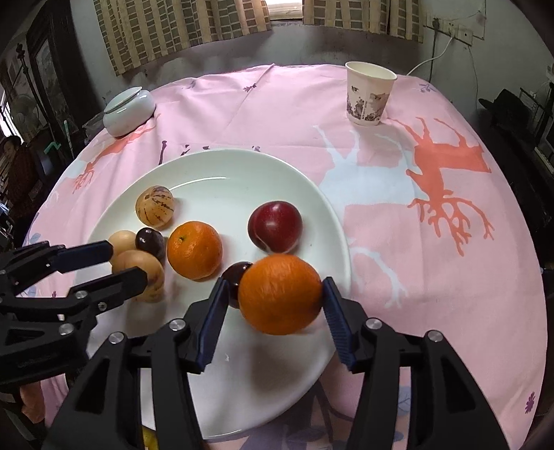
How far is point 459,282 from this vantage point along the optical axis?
130 millimetres

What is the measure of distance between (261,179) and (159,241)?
0.108m

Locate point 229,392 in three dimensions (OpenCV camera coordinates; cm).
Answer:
(-3.2, 11.2, 11.2)

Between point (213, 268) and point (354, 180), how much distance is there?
0.520 ft

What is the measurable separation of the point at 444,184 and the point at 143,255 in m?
0.295

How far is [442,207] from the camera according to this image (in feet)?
0.562

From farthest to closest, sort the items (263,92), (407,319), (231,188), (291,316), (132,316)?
(263,92)
(231,188)
(132,316)
(407,319)
(291,316)

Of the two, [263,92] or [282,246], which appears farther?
[263,92]

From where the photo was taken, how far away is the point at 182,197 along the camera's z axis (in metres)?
0.216

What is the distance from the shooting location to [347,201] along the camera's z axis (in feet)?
0.649

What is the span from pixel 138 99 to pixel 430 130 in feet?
1.854

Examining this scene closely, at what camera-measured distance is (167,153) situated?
0.927ft

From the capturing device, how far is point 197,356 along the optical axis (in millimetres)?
63

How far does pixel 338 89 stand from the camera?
342mm

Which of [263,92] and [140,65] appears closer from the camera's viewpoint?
[263,92]

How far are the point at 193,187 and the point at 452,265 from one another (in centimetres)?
26.2

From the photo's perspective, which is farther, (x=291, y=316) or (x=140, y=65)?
(x=140, y=65)

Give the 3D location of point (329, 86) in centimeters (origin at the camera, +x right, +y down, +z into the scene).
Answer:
(10.2, -26.9, 35.3)

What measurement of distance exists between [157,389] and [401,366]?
3.30 inches

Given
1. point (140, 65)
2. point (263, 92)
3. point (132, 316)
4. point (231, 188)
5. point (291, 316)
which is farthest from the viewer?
point (140, 65)

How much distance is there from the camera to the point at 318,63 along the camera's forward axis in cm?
77.0

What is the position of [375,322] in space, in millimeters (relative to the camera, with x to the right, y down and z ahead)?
(39, 39, 75)

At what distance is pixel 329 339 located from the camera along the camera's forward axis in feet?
0.361
